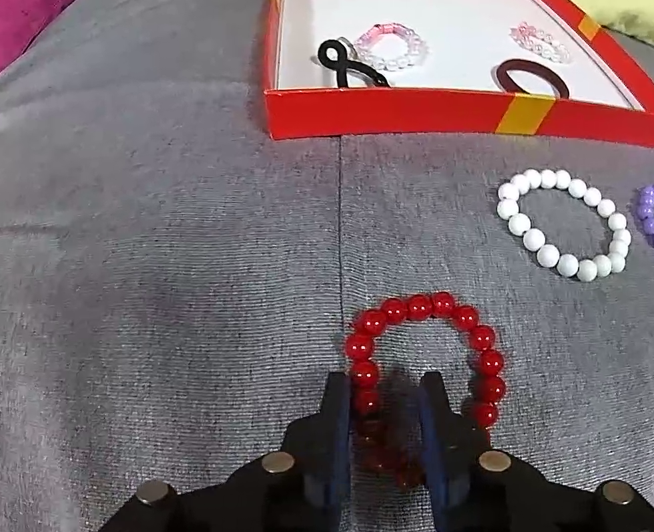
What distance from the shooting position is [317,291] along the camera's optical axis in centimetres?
14.8

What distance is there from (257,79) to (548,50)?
22.2cm

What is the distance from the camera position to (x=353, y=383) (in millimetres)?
128

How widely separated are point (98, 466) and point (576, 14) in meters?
0.453

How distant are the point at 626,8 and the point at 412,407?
0.511 meters

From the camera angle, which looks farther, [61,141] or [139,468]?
[61,141]

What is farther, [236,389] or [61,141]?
[61,141]

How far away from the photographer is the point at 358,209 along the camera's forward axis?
16.9 cm

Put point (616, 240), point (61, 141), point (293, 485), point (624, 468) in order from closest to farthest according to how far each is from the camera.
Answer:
1. point (293, 485)
2. point (624, 468)
3. point (616, 240)
4. point (61, 141)

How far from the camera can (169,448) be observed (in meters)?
0.119

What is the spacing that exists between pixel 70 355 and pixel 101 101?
0.163m

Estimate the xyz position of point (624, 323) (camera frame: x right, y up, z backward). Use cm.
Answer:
(12.6, -2.4, -14.0)

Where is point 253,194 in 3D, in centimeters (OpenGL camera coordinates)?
(-3.2, 3.1, -17.3)

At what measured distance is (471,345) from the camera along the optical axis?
137mm

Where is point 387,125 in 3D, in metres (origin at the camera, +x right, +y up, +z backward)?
(0.029, 0.070, -0.194)

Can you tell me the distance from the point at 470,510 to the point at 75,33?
16.16 inches

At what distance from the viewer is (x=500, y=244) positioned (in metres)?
0.160

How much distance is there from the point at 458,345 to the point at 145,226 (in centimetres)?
13.4

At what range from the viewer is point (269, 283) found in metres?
0.150

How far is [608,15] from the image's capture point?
1.067 ft

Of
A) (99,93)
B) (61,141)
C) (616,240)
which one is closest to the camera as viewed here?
(616,240)

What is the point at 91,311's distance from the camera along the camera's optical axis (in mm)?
142
